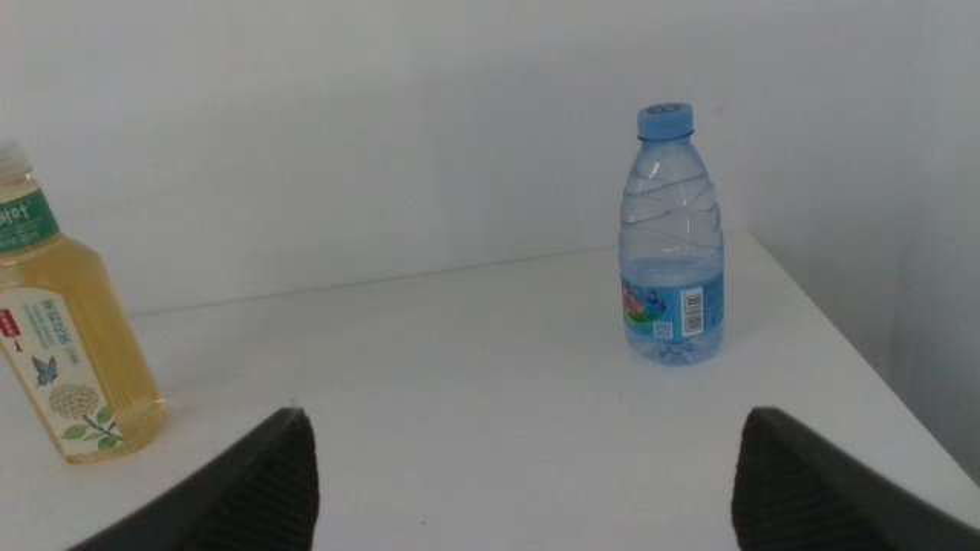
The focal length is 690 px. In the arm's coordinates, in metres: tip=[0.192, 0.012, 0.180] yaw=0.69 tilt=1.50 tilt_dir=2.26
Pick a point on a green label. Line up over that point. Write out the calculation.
Green label: at (28, 224)
Where the gripper would land: below the picture
Error right in the picture ≈ -0.277 m
Error up in the picture ≈ 0.282 m
Picture right, in the arm's axes = (cos(yaw), sin(yaw)) = (cos(0.69), sin(0.69)) = (0.771, 0.637)
Picture up, in the arm's axes = (-sin(yaw), cos(yaw)) = (-0.637, 0.771)
Move = error right × picture right + error up × picture up = -0.277 × (0.771, 0.637) + 0.282 × (-0.637, 0.771) = (-0.393, 0.041) m
Target = tip + move = (0.192, 0.012) + (-0.393, 0.041) = (-0.201, 0.053) m
Distance to move = √((-0.393)² + 0.041²) = 0.395 m
Lined up before moving (within 0.02 m)? 0.395 ≥ 0.02, so no
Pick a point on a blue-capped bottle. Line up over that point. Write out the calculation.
Blue-capped bottle: at (671, 244)
Where the gripper would land: below the picture
Error right in the picture ≈ 0.092 m
Error up in the picture ≈ 0.288 m
Picture right, in the arm's axes = (cos(yaw), sin(yaw)) = (cos(0.69), sin(0.69)) = (0.771, 0.637)
Picture up, in the arm's axes = (-sin(yaw), cos(yaw)) = (-0.637, 0.771)
Move = error right × picture right + error up × picture up = 0.092 × (0.771, 0.637) + 0.288 × (-0.637, 0.771) = (-0.113, 0.281) m
Target = tip + move = (0.192, 0.012) + (-0.113, 0.281) = (0.079, 0.293) m
Distance to move = √((-0.113)² + 0.281²) = 0.303 m
Lined up before moving (within 0.02 m)? 0.303 ≥ 0.02, so no
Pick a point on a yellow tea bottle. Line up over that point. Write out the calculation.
Yellow tea bottle: at (72, 354)
Where the gripper would land: below the picture
Error right in the picture ≈ -0.277 m
Error up in the picture ≈ 0.274 m
Picture right, in the arm's axes = (cos(yaw), sin(yaw)) = (cos(0.69), sin(0.69)) = (0.771, 0.637)
Picture up, in the arm's axes = (-sin(yaw), cos(yaw)) = (-0.637, 0.771)
Move = error right × picture right + error up × picture up = -0.277 × (0.771, 0.637) + 0.274 × (-0.637, 0.771) = (-0.388, 0.035) m
Target = tip + move = (0.192, 0.012) + (-0.388, 0.035) = (-0.196, 0.047) m
Distance to move = √((-0.388)² + 0.035²) = 0.390 m
Lined up before moving (within 0.02 m)? 0.390 ≥ 0.02, so no
